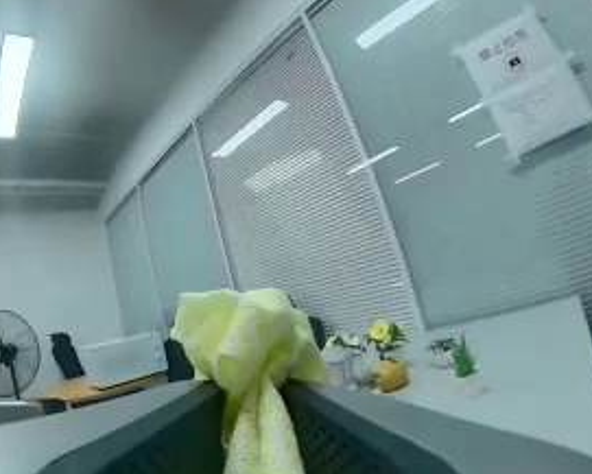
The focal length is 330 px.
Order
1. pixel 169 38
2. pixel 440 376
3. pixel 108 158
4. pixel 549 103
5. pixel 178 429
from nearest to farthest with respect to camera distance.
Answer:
pixel 178 429 < pixel 440 376 < pixel 549 103 < pixel 169 38 < pixel 108 158

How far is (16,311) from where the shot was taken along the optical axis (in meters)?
2.744

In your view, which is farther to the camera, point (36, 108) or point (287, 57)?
point (36, 108)

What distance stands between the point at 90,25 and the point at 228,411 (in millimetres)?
3188

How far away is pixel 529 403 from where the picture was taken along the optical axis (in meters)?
0.501

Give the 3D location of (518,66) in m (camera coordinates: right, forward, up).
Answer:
(0.828, 1.016, 0.598)

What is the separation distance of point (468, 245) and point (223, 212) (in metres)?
1.484

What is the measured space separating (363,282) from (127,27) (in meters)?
2.708

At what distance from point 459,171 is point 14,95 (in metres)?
3.019

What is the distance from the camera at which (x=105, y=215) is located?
3.663 m

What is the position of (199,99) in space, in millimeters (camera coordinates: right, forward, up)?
(-701, 2248, 1027)

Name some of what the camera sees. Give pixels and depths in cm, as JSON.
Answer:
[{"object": "limp yellow cloth", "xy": [250, 385], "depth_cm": 10.5}]

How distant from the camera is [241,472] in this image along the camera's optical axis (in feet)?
0.309

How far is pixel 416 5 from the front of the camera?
4.000 ft

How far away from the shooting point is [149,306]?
298.4 cm

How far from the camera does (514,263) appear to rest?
3.636 ft

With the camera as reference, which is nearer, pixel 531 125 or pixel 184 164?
pixel 531 125

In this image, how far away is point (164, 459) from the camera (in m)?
0.072
